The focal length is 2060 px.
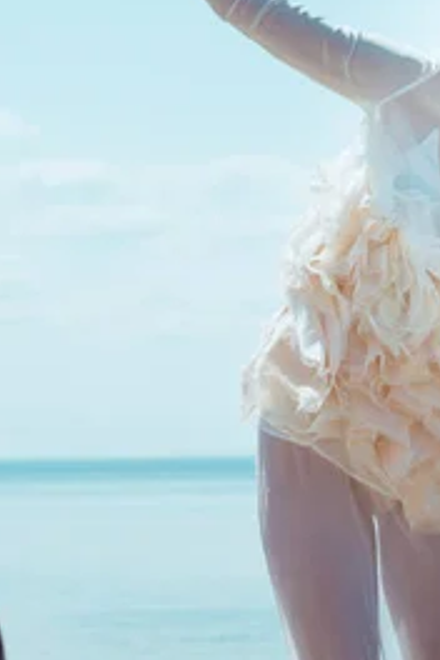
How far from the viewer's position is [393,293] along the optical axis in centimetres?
365

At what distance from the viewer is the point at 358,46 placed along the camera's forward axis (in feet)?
12.0

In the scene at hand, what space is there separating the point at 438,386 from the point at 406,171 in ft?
1.29

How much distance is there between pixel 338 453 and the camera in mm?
3675

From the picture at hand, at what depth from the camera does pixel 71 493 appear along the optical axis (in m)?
64.6

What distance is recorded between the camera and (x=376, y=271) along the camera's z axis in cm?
366

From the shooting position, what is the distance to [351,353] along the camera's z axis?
3672 millimetres

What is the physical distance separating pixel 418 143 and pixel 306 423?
55 cm

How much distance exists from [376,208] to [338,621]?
2.43 ft

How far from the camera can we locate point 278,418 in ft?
12.1

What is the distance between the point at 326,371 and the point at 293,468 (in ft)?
0.64

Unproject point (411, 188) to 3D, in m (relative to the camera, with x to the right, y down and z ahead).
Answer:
(0.34, -0.25, 3.71)

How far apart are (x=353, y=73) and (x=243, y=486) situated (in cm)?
6835

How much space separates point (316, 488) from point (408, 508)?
0.56 ft

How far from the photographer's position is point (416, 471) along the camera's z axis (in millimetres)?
3671

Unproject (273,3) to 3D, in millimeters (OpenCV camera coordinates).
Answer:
(95, -574, 3662)

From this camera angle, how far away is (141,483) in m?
78.2

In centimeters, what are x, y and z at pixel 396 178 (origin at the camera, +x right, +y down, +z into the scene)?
(32, -27, 371)
